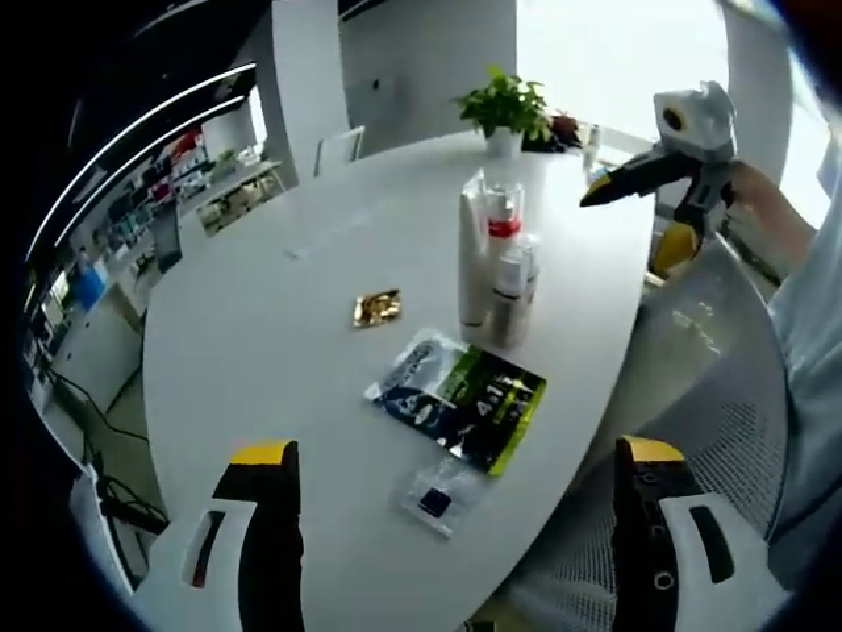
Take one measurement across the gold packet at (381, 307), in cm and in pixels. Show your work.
Actual span ≈ 6.6 cm
Edges: (353, 314), (400, 304)
Span in pixels = √((400 - 353)² + (314 - 304)²) = 48 px
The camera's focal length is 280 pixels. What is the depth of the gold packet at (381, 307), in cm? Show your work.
Distance = focal length · actual span / span in pixels = 280 · 6.6 / 48 = 38.5 cm
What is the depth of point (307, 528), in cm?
18.0
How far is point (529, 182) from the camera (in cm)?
70.1
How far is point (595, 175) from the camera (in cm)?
70.0
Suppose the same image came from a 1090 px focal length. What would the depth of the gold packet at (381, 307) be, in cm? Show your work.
Distance = focal length · actual span / span in pixels = 1090 · 6.6 / 48 = 149.9 cm
